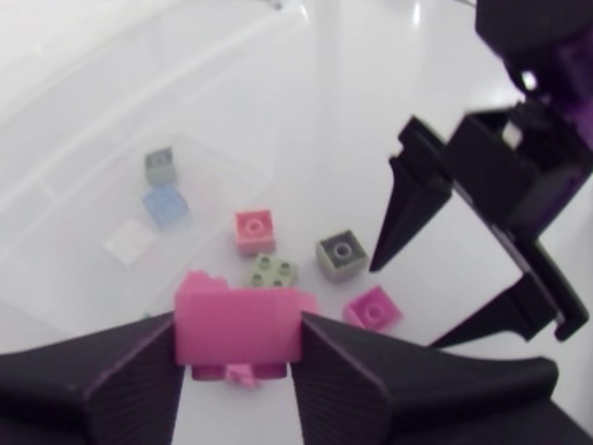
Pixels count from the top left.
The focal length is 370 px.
<question>Please compute the straight-line distance between the point at (145, 415) and the point at (282, 381). (in centimeters) Round it.</question>
<answer>20 cm</answer>
<question>Please compute the straight-line distance between the point at (12, 336) and the point at (253, 358). (in centimeters) Round it.</question>
<answer>29 cm</answer>
<question>Please compute the straight-line distance between the point at (239, 349) and the point at (36, 83). (in centimeters) Round it.</question>
<answer>29 cm</answer>
<question>For the point at (279, 187) and the point at (282, 381), how much farther from the camera is the first? (in centimeters) Round it.</question>
<answer>11 cm</answer>
<question>Need the closer of the point at (145, 415) and the point at (36, 83) to the camera.</question>
<answer>The point at (145, 415)</answer>
<question>Need depth of the point at (239, 349) from the camera. (in centimeters) Round it.</question>
<answer>9 cm</answer>
<question>Need depth of the point at (12, 336) from the camera. (in centimeters) Round it.</question>
<answer>24 cm</answer>
<question>What's the distance to the point at (253, 358) from the camera position? (in centimeters) Round it.</question>
<answer>9 cm</answer>
